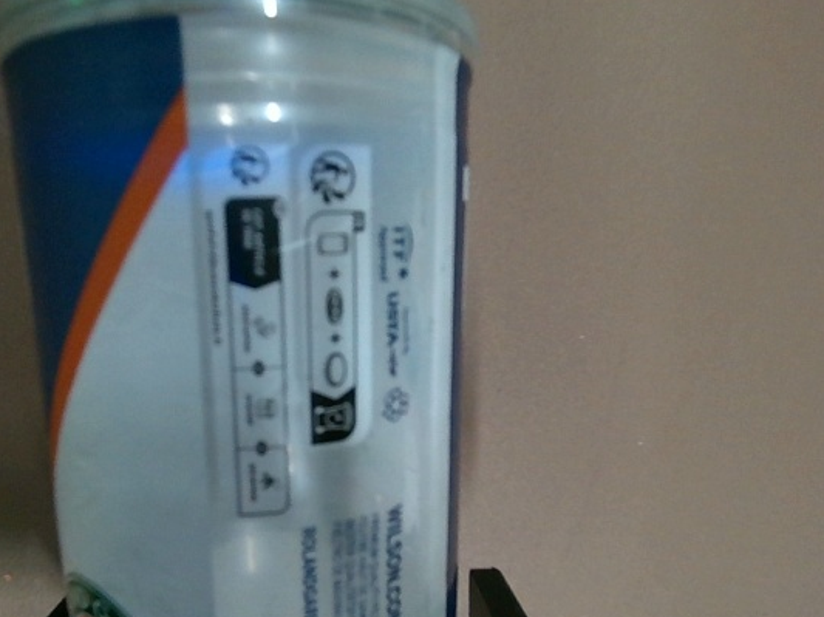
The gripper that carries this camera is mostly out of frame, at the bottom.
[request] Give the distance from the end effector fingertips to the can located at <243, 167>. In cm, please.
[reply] Looks like 12.1 cm.
